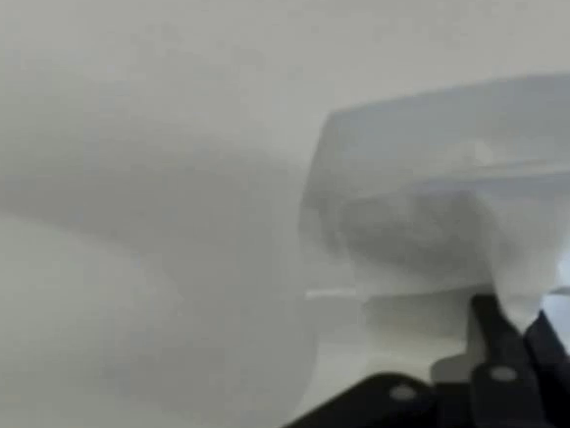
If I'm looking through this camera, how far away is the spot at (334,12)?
Somewhere near 19.5 cm.
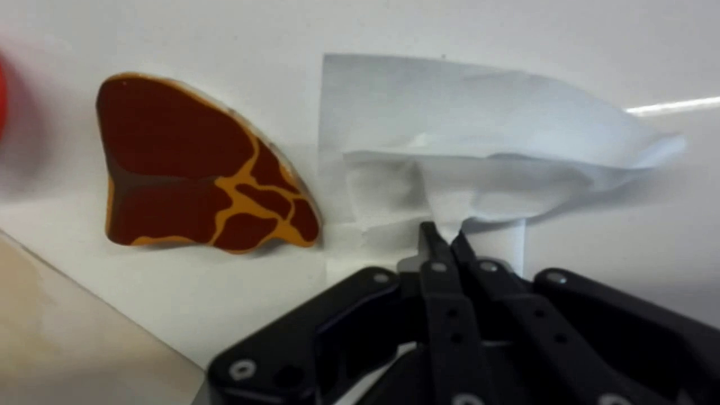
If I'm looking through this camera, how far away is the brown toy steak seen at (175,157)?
Somewhere near 15.2 cm.
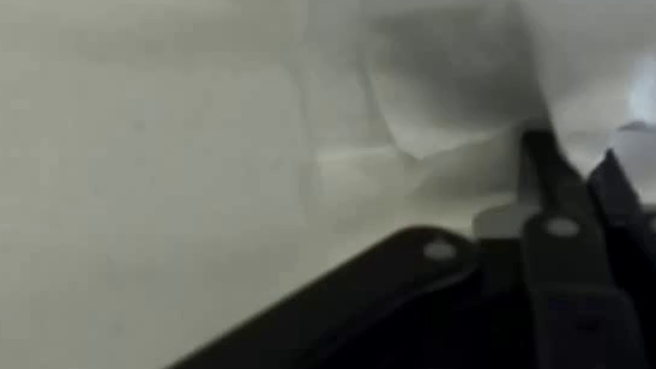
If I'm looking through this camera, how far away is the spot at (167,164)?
Somewhere near 15.7 cm.
